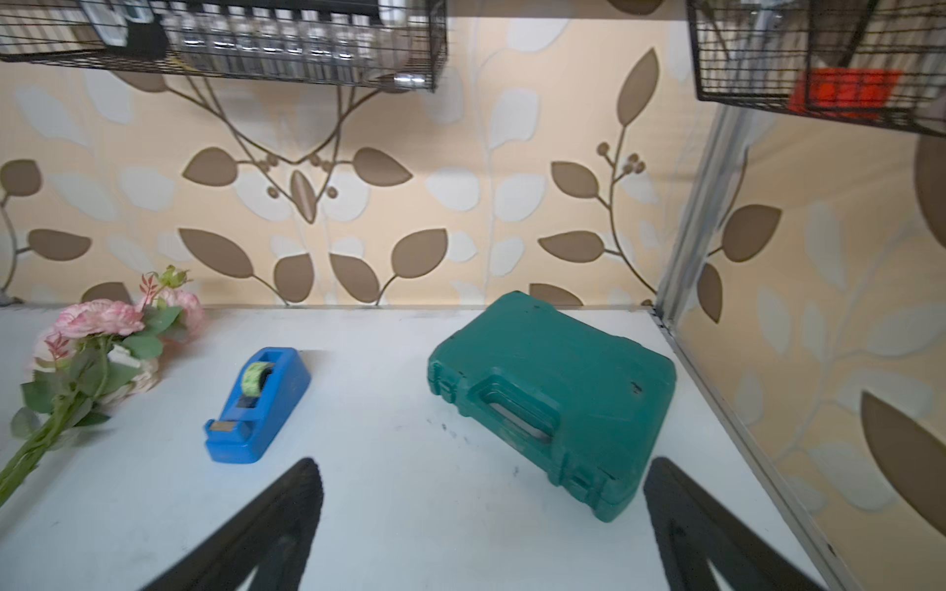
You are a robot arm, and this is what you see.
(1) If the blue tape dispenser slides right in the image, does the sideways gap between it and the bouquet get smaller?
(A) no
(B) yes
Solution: A
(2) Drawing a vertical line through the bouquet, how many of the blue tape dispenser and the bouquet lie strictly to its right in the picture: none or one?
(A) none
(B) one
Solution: B
